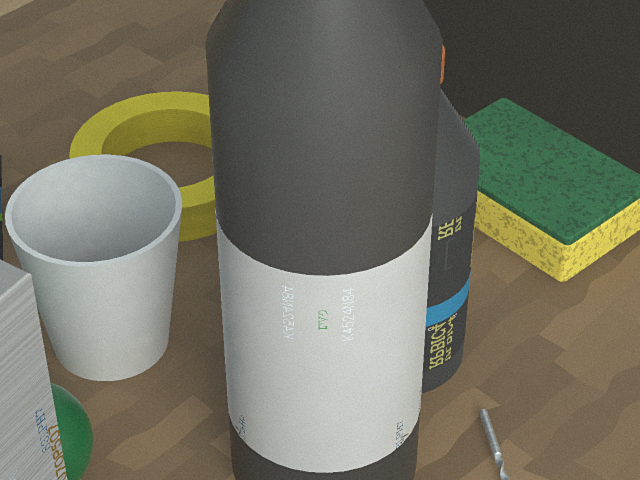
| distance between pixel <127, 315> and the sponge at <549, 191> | 24.5 cm |
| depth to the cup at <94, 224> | 74.4 cm |
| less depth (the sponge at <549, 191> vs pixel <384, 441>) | Pixel <384, 441> |
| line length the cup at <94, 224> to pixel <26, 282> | 24.7 cm |
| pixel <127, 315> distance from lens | 69.6 cm |
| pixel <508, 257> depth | 80.1 cm |
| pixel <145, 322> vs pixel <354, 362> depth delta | 11.7 cm |
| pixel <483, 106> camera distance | 124.8 cm |
